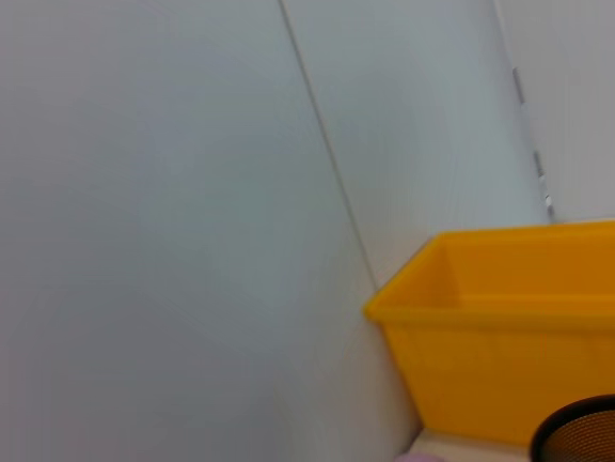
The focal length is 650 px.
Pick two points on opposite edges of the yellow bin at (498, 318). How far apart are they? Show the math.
Real size ≈ 16.7 cm
Edges: (487, 231), (502, 440)
Size in pixels = √((502 - 487)² + (440 - 231)²) = 210 px
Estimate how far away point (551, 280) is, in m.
0.528
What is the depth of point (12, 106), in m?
0.298
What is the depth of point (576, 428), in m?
0.338
